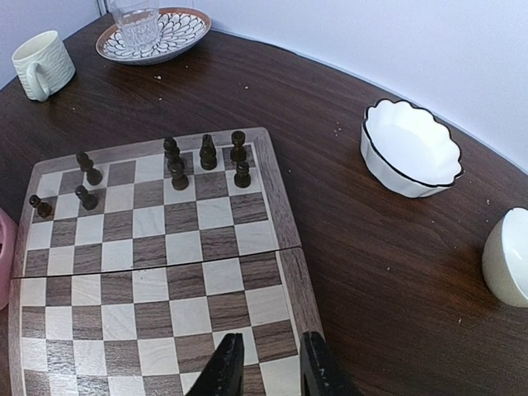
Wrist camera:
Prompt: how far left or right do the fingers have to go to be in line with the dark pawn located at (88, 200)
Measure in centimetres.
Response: left: 17.1 centimetres

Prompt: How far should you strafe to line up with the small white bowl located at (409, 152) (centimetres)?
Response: right: 18.5 centimetres

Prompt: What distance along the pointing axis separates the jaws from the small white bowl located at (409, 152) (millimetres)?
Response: 269 millimetres

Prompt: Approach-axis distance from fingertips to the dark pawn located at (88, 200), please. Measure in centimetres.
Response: 14.3 centimetres

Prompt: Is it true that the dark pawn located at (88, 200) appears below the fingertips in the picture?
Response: no

